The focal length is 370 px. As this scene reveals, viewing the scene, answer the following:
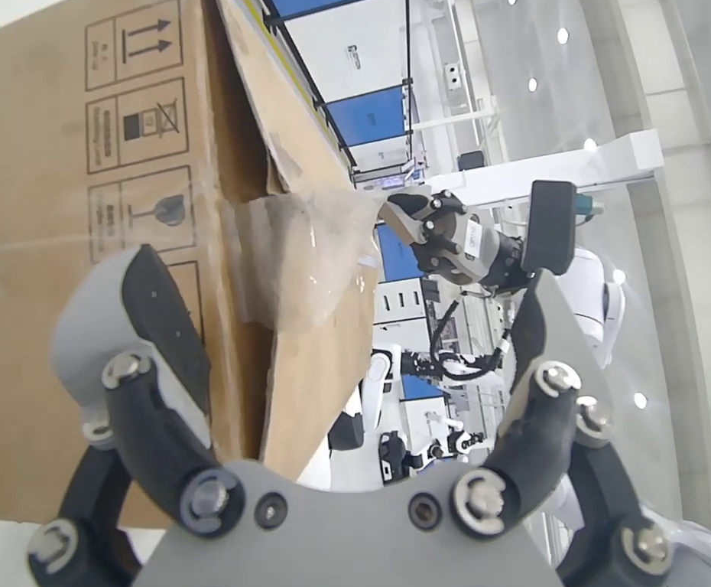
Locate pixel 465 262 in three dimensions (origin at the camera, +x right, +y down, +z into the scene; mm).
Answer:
(100, -29, 332)

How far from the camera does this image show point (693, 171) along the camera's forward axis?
16.317 ft

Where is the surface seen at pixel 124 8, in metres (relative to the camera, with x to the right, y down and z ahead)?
(-0.103, -0.126, 0.142)

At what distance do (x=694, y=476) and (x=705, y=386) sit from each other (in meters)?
1.517

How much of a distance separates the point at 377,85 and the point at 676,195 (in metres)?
4.700

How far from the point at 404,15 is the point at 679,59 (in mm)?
5166

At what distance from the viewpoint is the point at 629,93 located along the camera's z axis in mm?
5795

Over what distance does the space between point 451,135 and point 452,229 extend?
7.492 meters

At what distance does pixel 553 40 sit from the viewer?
6294 millimetres

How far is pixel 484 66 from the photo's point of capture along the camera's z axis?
262.61 inches

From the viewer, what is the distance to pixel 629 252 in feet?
19.788

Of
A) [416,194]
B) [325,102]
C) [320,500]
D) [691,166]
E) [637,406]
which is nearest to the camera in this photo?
[320,500]

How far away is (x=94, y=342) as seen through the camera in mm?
75

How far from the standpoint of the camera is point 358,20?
2.717m

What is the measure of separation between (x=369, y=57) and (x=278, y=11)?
3.281 ft

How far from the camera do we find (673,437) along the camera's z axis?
215.19 inches

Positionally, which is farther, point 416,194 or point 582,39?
point 582,39

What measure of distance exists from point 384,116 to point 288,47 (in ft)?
5.512

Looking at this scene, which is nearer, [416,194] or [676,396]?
[416,194]

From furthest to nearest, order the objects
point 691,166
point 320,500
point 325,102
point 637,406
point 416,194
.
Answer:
point 637,406, point 691,166, point 325,102, point 416,194, point 320,500

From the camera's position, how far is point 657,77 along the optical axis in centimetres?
500.9

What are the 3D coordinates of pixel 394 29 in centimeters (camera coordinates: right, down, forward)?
(33.2, -224.6, 286.8)

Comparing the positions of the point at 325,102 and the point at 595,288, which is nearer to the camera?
the point at 595,288
